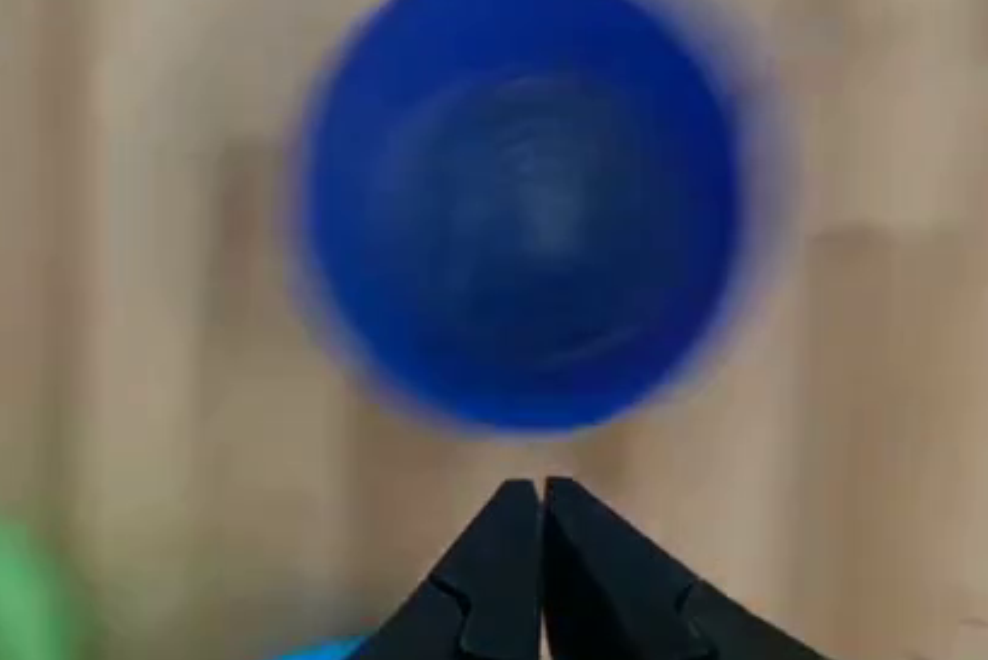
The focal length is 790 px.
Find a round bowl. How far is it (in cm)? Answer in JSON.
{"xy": [525, 189], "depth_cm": 23.2}
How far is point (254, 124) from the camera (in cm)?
24.1
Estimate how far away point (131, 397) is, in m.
0.25
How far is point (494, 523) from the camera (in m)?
0.09
